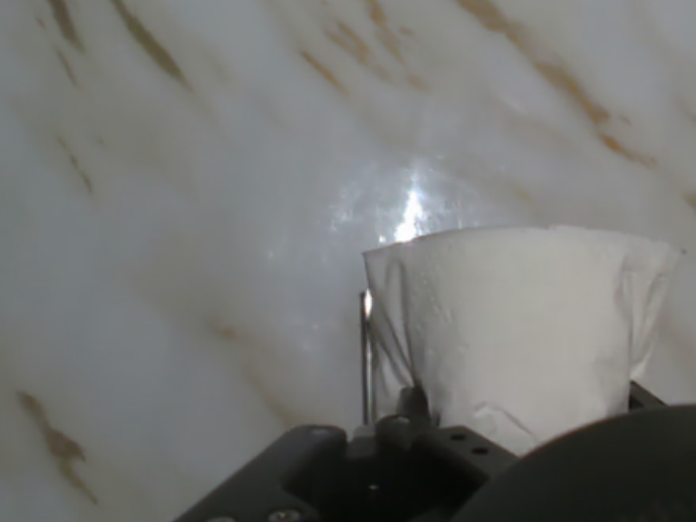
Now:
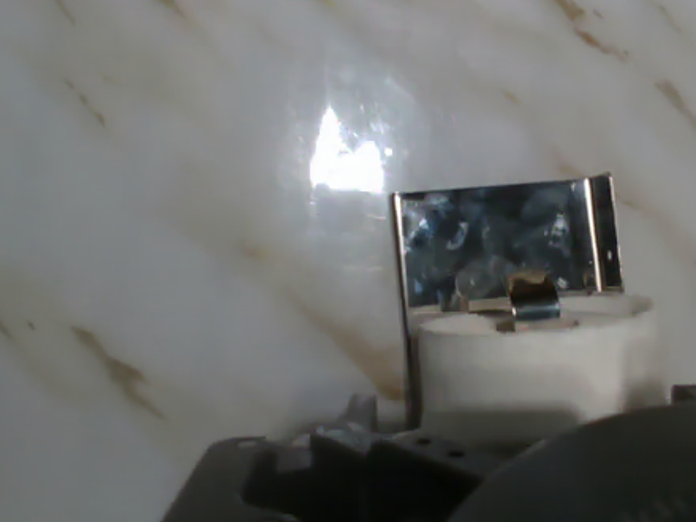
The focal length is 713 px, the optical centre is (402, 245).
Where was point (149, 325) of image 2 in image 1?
[102, 402]
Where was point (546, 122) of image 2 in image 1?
[557, 223]
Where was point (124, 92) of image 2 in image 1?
[113, 153]
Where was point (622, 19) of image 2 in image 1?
[649, 121]
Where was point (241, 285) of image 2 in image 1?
[205, 368]
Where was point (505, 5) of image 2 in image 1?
[523, 96]
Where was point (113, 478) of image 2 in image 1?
out of view
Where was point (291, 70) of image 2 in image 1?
[289, 145]
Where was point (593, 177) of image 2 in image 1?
hidden
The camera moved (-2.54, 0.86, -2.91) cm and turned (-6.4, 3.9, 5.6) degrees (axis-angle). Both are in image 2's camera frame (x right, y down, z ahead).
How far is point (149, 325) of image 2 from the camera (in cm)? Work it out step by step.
Match in image 1: (102, 402)
Lens distortion: small
Without the rotation = (102, 402) rotated by (6.4, -3.9, -5.6) degrees = (63, 355)
Parallax in x = 63 - 149 = -86 px
Pixels from centre = 63 - 402 = -339 px
Depth = (focal length * move right - pixels from centre * move ahead) / parallax = (713 * (-2.54) - (-339) * (-2.91)) / (-86) = (-1811.02 - 986.49) / (-86) = -2797.51 / (-86) = 32.5 cm
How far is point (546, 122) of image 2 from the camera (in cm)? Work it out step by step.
Match in image 1: (557, 223)
Lens distortion: small
Without the rotation = (557, 223) rotated by (6.4, -3.9, -5.6) degrees = (501, 131)
Parallax in x = 501 - 546 = -45 px
Pixels from centre = 501 - 402 = 99 px
Depth = (focal length * move right - pixels from centre * move ahead) / parallax = (713 * (-2.54) - 99 * (-2.91)) / (-45) = (-1811.02 - (-288.09)) / (-45) = -1522.93 / (-45) = 33.8 cm
